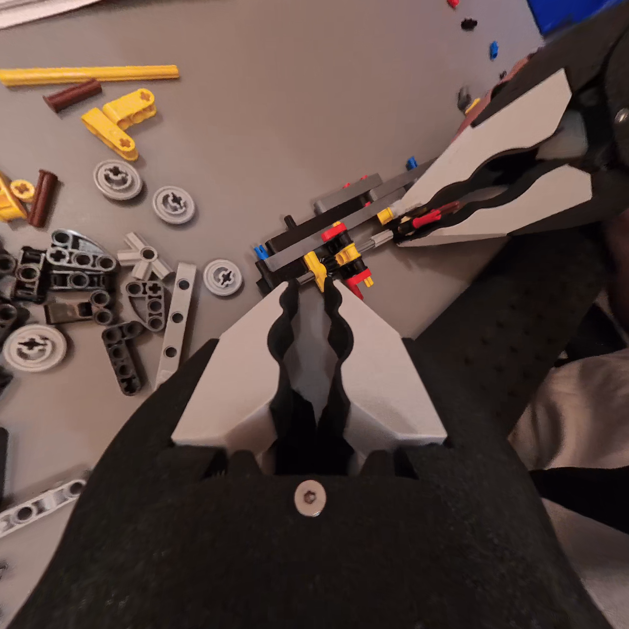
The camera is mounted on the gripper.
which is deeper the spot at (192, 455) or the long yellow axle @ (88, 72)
The long yellow axle @ (88, 72)
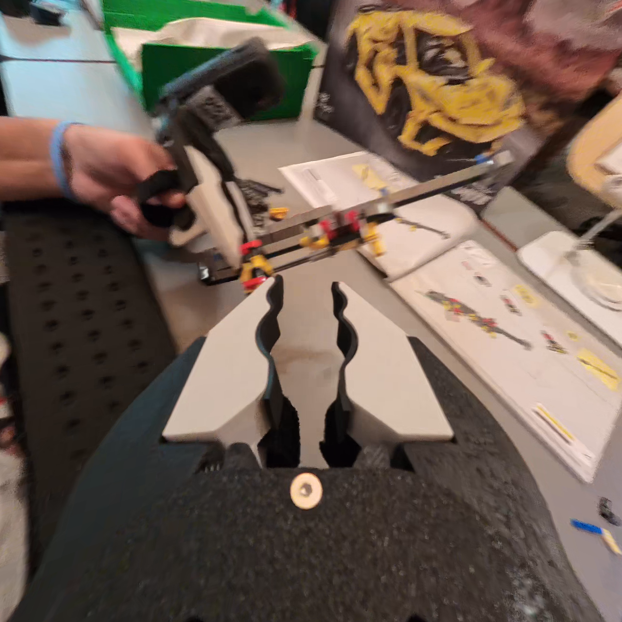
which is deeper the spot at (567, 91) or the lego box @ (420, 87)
The lego box @ (420, 87)
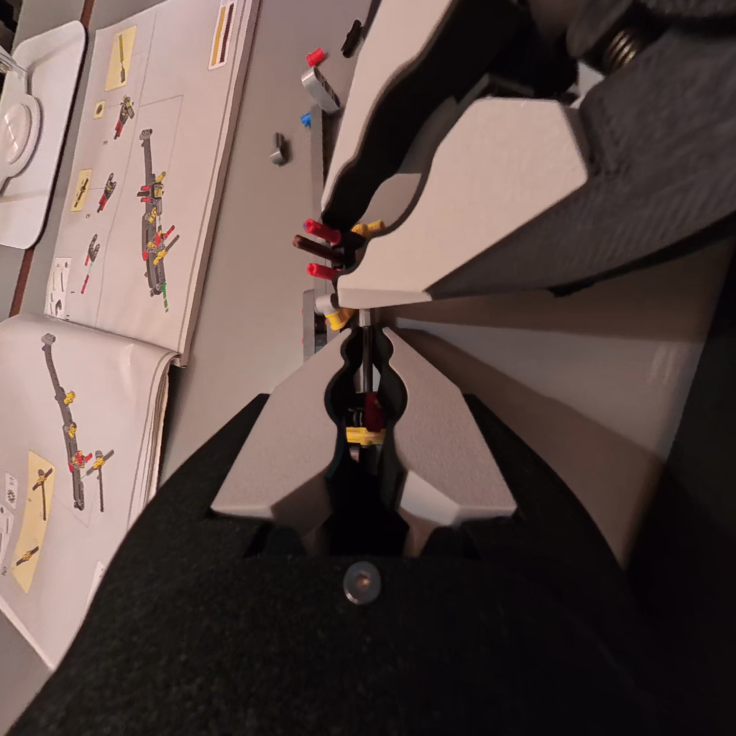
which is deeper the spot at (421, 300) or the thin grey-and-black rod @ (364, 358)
The thin grey-and-black rod @ (364, 358)
